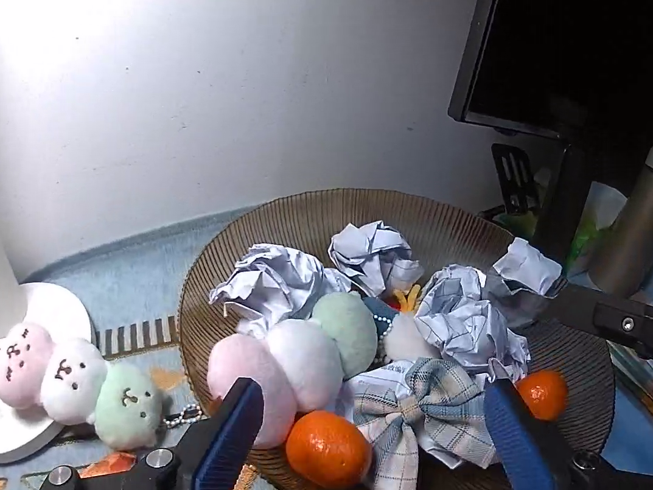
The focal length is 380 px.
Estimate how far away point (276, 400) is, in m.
0.158
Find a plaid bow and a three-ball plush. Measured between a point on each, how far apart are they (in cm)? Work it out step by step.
Plaid bow: at (423, 420), depth ≈ 17.3 cm
Three-ball plush: at (301, 359), depth ≈ 17.3 cm
Difference across the image ≈ 6.6 cm
Depth difference = 17.3 − 17.3 = 0.0 cm
Total distance = √(difference across the image² + depth difference²) = √(6.6² + 0.0²) = 6.6 cm
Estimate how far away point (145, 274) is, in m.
0.279
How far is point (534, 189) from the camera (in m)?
0.416
